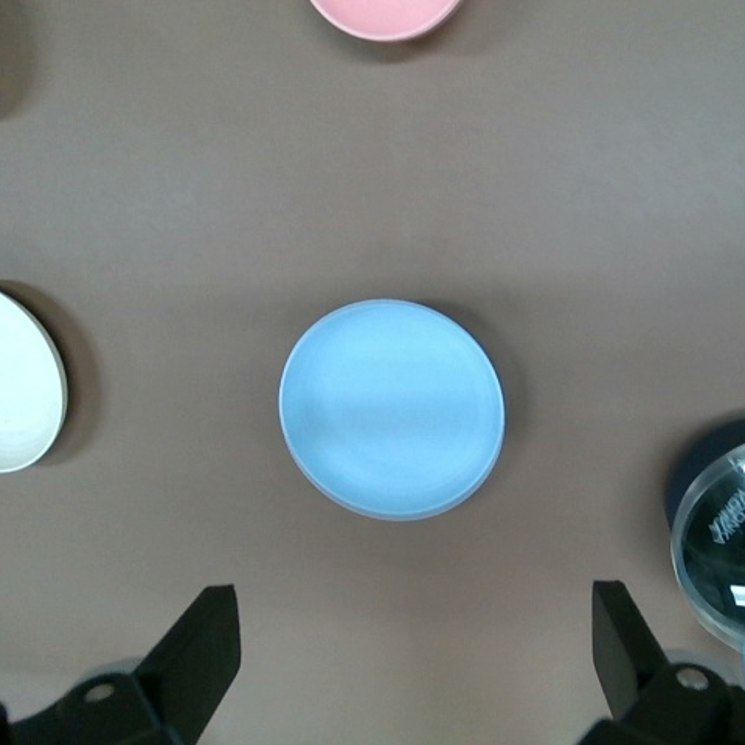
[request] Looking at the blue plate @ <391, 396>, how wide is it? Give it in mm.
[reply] 197
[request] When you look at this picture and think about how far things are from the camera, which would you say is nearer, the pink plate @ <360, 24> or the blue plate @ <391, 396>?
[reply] pink plate
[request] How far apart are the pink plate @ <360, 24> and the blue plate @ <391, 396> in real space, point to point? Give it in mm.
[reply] 300
